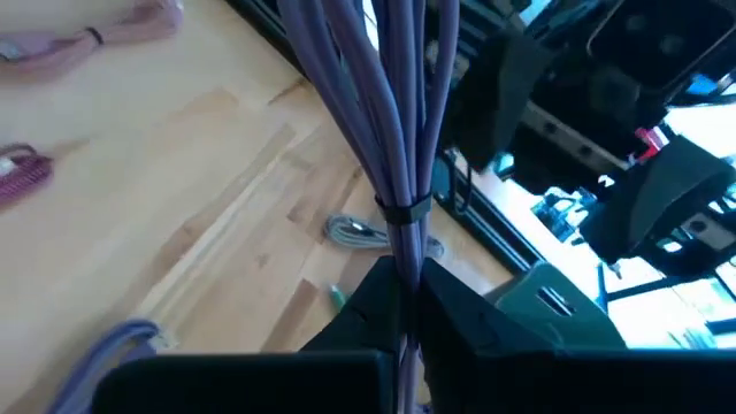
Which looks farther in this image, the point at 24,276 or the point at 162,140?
the point at 162,140

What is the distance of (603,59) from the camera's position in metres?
0.18

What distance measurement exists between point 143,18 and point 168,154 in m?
0.14

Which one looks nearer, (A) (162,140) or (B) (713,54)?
(B) (713,54)

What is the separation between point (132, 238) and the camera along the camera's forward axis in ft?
0.85

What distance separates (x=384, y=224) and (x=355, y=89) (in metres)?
0.36

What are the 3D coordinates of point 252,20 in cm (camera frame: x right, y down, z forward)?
(-14.3, -22.0, 43.3)

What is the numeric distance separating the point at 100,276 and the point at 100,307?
0.02 metres

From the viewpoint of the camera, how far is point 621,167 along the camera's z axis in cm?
18.0

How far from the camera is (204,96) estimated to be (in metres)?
0.35

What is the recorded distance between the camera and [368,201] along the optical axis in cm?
43.0

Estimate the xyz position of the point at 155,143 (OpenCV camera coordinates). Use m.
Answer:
(-0.177, -0.053, 0.300)

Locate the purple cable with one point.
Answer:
(391, 138)

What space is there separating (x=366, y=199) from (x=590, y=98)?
0.909 feet

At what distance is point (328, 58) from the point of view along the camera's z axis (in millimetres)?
67

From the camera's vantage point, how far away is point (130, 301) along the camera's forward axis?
24.2cm

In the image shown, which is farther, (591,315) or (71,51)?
(591,315)

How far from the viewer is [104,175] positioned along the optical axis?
26.5 cm
